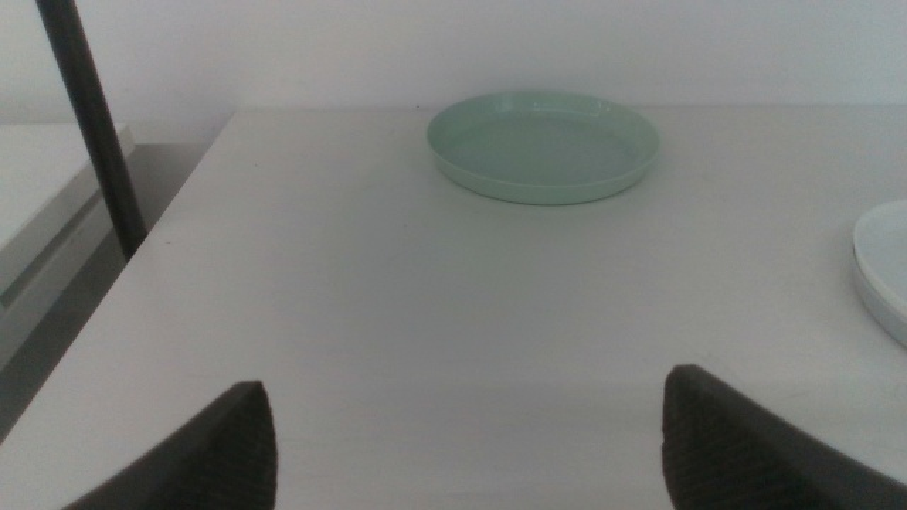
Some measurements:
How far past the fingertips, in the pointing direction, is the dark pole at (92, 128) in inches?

12

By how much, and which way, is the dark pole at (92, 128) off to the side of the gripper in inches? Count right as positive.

-9

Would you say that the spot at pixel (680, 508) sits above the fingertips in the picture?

no

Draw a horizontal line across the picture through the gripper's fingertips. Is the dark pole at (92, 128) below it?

no

